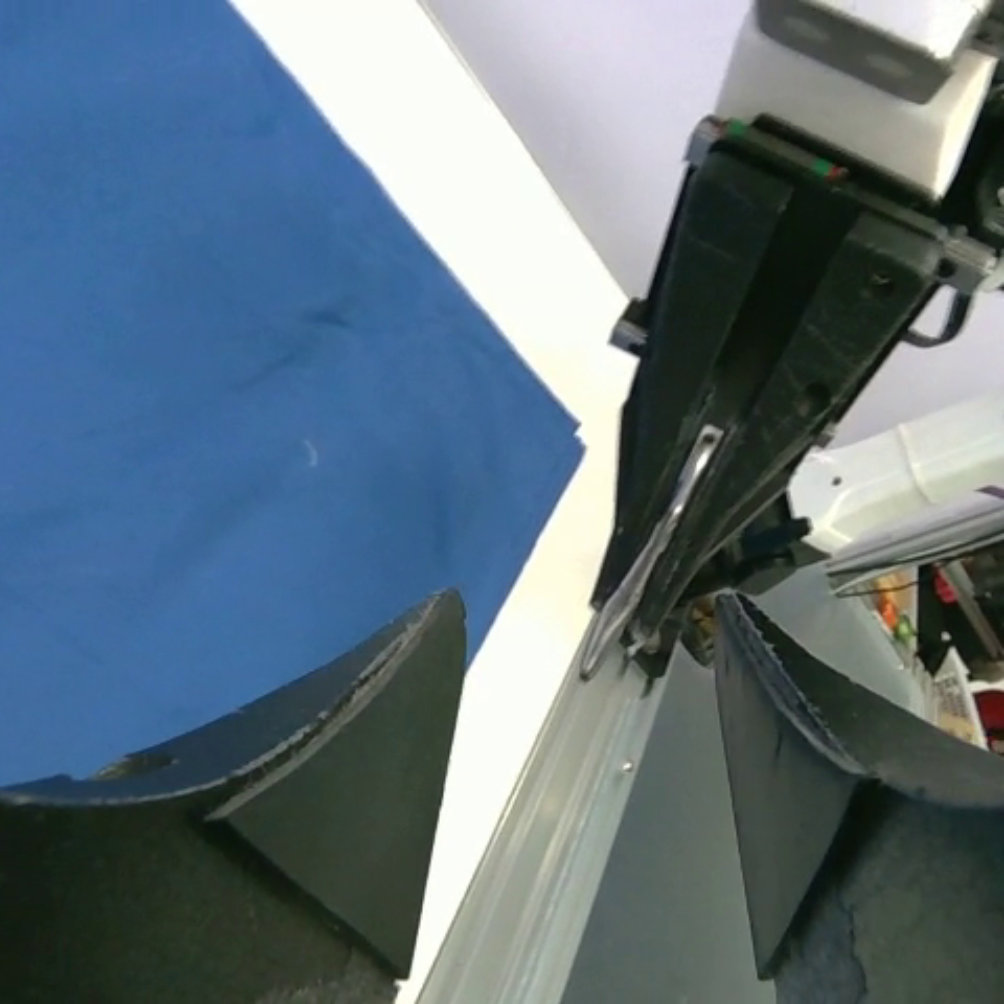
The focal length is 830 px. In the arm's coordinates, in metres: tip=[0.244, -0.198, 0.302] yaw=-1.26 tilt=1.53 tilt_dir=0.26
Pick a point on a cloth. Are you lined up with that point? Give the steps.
Cloth: pixel (249, 429)
Where the gripper would land if lowered straight down: (34, 838)
Error right in the picture: about 0.019 m
Error up in the picture: about 0.207 m
Picture right, in the arm's axes = (cos(yaw), sin(yaw)) = (cos(-1.26), sin(-1.26)) = (0.306, -0.952)
Picture up, in the arm's axes = (-sin(yaw), cos(yaw)) = (0.952, 0.306)
Move = error right * picture right + error up * picture up = 0.019 * (0.306, -0.952) + 0.207 * (0.952, 0.306) = (0.203, 0.045) m
New position = tip + move = (0.244, -0.198) + (0.203, 0.045) = (0.447, -0.153) m
Length of the move = sqrt(0.203^2 + 0.045^2) = 0.208 m
Lined up (within 0.02 m)? 0.208 >= 0.02, so no
